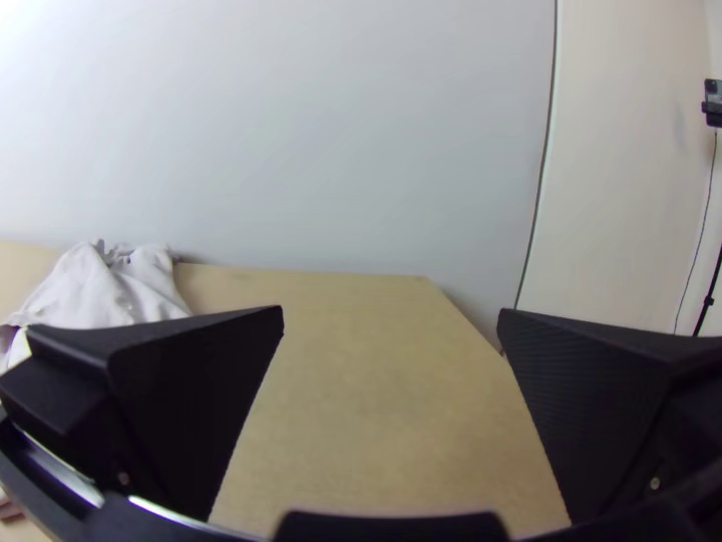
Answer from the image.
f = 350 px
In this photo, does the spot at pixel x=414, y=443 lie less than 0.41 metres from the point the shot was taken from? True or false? true
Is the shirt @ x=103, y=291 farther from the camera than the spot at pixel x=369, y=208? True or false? false
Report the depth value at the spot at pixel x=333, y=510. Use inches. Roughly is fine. 7 inches
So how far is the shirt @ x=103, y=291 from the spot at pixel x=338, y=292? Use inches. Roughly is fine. 13 inches
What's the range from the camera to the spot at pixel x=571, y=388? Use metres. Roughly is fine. 0.06 metres
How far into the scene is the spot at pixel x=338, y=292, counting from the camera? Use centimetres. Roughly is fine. 50 centimetres
